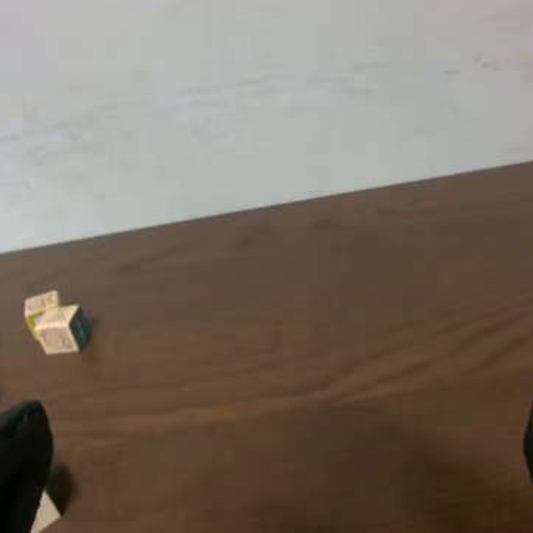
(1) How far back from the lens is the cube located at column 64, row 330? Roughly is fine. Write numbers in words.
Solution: Three hundred eighty-eight millimetres.
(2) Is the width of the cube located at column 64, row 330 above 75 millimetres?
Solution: No.
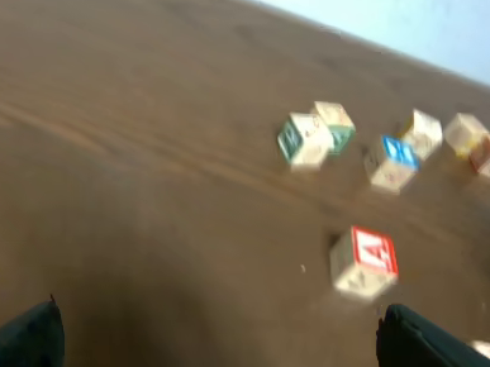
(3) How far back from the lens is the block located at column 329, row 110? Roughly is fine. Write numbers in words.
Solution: Three hundred fifty-two millimetres.
